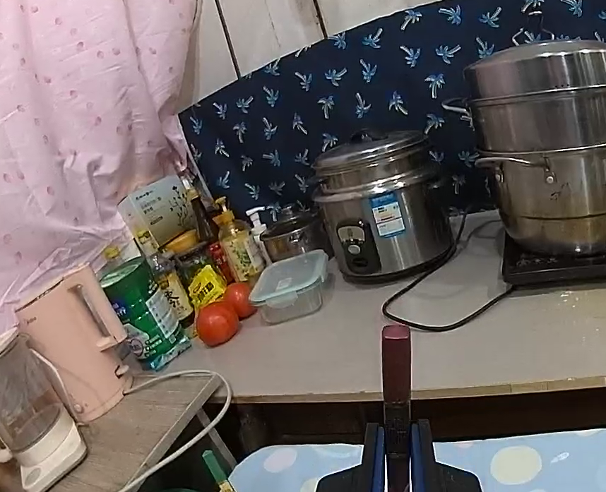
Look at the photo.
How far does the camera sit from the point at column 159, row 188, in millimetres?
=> The camera is 1192 mm from the point at column 159, row 188.
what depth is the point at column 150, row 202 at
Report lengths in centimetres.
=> The camera is 114.5 cm from the point at column 150, row 202.
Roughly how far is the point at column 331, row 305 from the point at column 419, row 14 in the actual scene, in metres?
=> That's roughly 0.664 m.
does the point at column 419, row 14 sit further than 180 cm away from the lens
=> Nope.
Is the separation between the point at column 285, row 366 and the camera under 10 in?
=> Nope.
